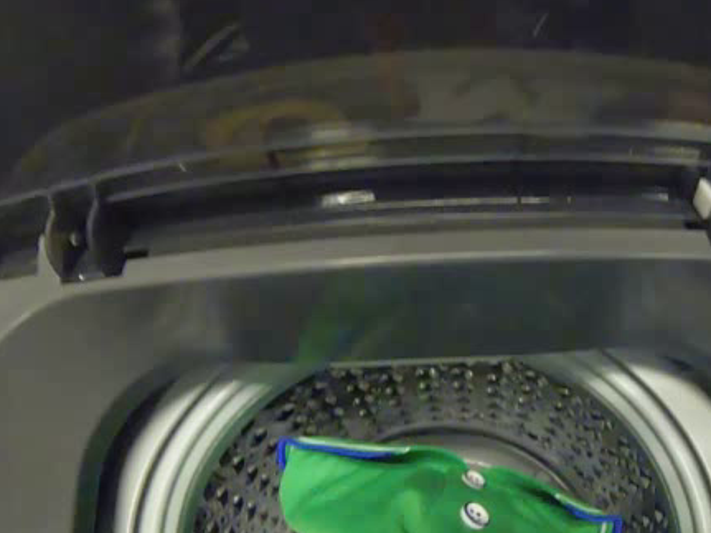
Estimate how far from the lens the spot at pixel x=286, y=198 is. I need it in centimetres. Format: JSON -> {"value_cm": 17.2}
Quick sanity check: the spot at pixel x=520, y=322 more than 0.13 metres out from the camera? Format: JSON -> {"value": true}
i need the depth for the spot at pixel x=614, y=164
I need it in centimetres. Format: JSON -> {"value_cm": 14.9}
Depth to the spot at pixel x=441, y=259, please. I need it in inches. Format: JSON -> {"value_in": 5.8}
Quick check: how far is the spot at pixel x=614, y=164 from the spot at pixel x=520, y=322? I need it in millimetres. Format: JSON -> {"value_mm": 66}
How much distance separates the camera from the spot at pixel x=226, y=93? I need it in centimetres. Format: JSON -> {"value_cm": 14.0}
